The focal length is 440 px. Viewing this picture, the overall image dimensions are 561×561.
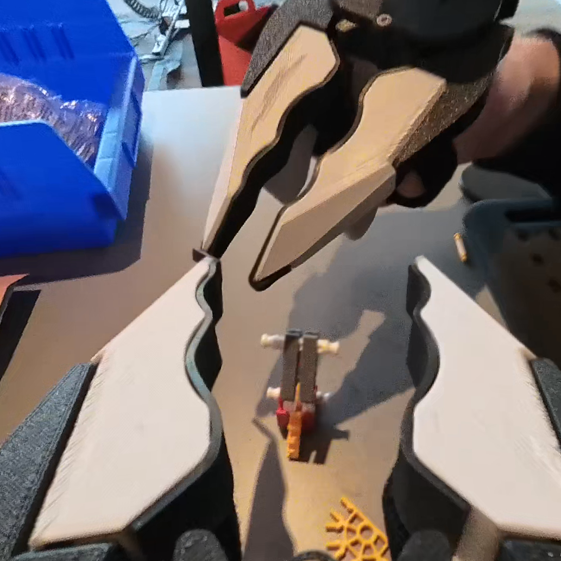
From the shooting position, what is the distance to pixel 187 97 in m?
0.475

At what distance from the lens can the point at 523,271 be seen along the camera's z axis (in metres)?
0.265

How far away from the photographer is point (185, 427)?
7.6 cm

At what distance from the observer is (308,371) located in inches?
7.23

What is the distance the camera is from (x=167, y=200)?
366mm

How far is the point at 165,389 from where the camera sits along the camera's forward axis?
8.5 centimetres

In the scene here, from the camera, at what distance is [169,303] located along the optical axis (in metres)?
0.112

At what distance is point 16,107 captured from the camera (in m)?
0.367

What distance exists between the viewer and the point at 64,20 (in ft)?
1.315
